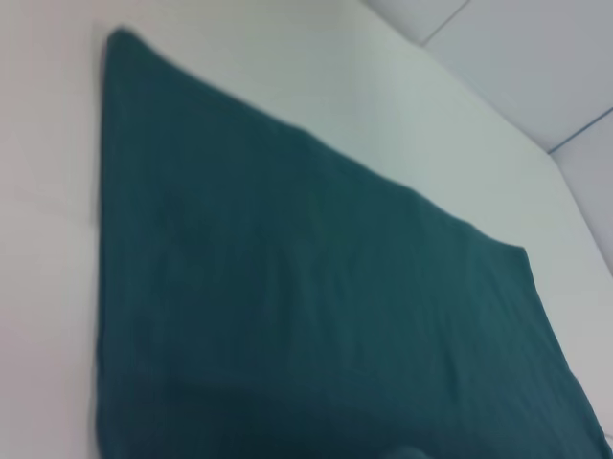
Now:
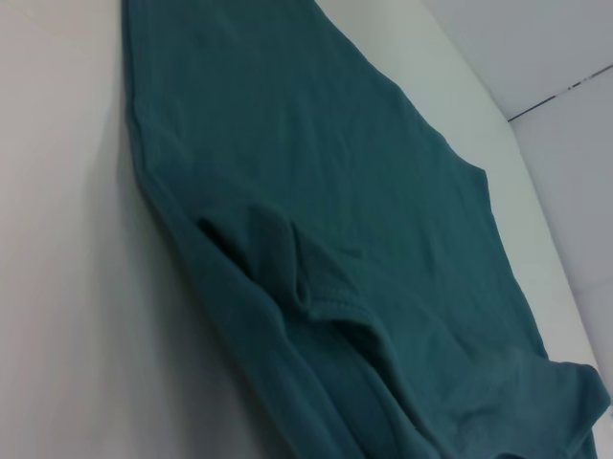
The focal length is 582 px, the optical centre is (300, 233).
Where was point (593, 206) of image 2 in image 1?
out of view
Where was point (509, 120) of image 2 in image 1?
[548, 152]
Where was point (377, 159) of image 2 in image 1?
[392, 281]
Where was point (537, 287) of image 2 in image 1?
[599, 345]
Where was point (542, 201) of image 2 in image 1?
[598, 233]
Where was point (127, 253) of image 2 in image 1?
out of view
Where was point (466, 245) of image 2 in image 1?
[505, 336]
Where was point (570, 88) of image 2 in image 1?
[608, 111]
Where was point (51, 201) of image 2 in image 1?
out of view
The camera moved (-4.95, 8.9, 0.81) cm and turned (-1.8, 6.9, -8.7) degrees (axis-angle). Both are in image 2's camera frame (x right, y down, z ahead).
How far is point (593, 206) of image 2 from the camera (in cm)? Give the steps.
Match in image 1: out of view, so can't triangulate
Depth ≈ 93.8 cm
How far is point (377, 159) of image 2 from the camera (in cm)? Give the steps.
Match in image 1: (392, 281)
Lens distortion: small
Without the rotation = (392, 281) rotated by (1.8, -6.9, 8.7) degrees = (314, 270)
Shift in y = 270 - 159 = 111 px
Pixels from centre = 270 - 233 = 37 px
Depth = (focal length * move down - pixels from centre * move ahead) / shift = (582 * 8.9 - 37 * 0.81) / 111 = (5179.8 - 29.97) / 111 = 5149.83 / 111 = 46.4 cm
